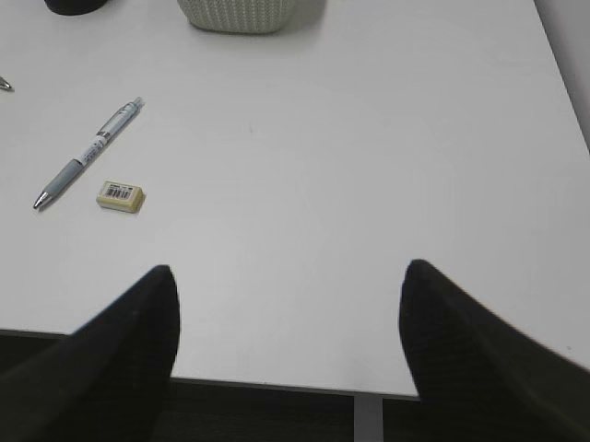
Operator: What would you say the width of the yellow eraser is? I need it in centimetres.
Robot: Around 2.1 centimeters across.
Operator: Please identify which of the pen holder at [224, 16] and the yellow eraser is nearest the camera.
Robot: Should be the yellow eraser.
